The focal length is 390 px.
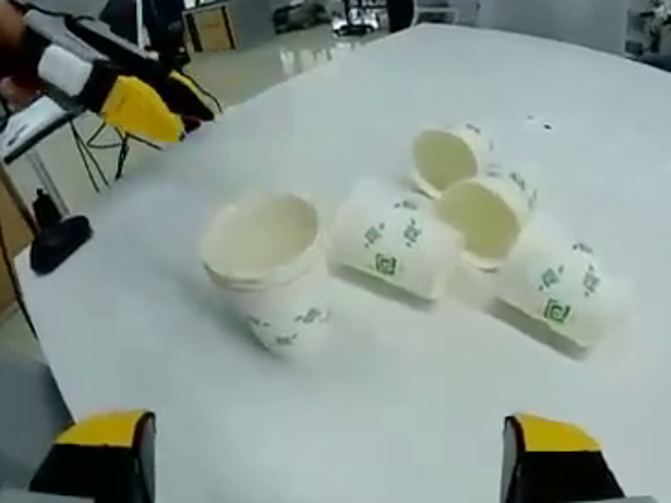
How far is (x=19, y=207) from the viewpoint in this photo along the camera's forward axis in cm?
136.8

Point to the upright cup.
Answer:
[271,266]

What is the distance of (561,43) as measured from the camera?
2.550 ft

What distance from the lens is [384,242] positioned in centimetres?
26.2

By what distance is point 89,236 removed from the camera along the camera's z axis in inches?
16.23

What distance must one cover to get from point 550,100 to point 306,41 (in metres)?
4.090

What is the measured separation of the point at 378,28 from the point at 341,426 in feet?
14.858

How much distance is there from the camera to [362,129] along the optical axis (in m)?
0.496

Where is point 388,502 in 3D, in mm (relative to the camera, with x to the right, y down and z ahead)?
(29, 136, 177)

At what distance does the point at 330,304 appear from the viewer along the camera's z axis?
288mm

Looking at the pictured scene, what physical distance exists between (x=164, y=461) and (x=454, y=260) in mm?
242

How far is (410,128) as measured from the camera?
48.1 centimetres

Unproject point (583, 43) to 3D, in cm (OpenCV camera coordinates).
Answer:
(67.5, -54.7, 77.2)

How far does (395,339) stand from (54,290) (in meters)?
0.364

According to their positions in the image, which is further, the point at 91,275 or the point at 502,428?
the point at 91,275

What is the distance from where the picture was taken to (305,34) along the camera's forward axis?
422.2cm

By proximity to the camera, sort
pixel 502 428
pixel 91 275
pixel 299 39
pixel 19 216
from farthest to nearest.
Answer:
1. pixel 299 39
2. pixel 19 216
3. pixel 91 275
4. pixel 502 428

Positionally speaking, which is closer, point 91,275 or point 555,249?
point 555,249
